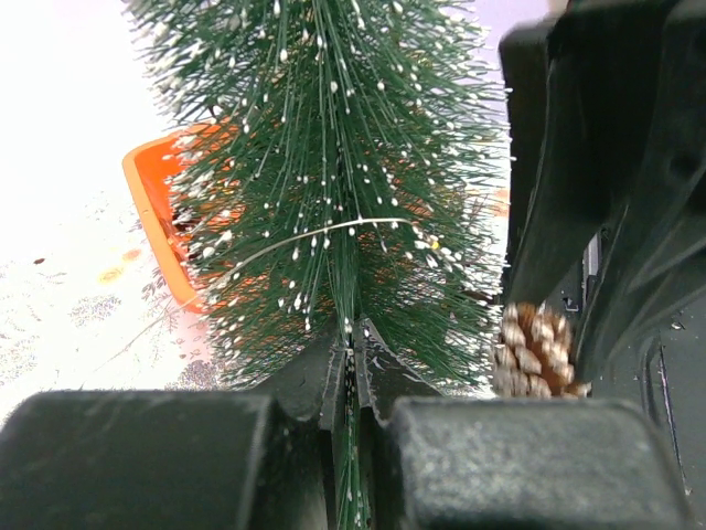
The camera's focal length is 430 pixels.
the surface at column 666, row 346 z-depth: 402 mm
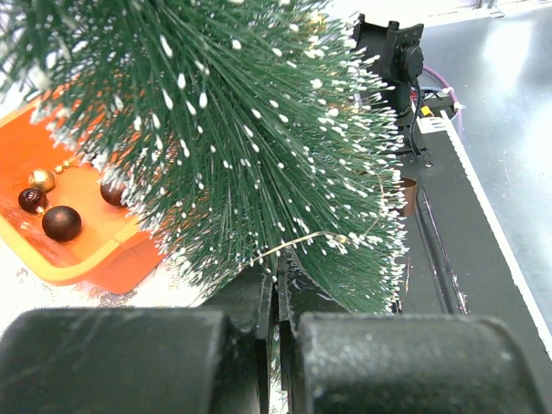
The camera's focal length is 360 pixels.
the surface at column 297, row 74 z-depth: 101 mm
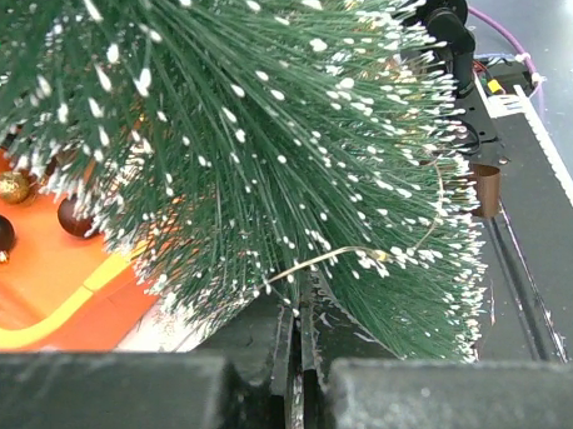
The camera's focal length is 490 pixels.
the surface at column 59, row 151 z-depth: 89 mm
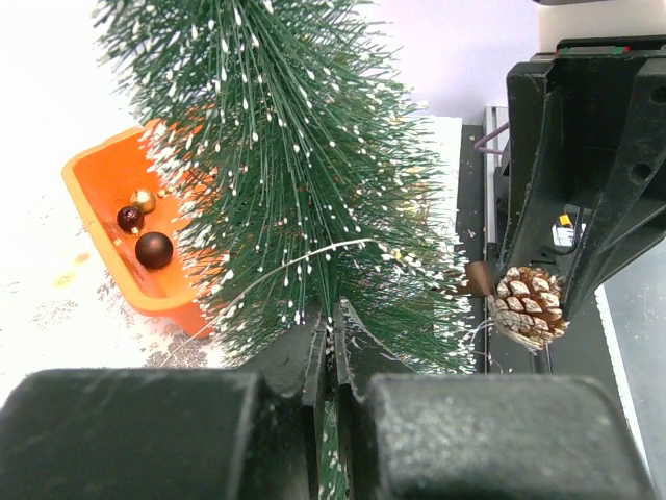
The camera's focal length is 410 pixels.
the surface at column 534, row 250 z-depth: 234 mm
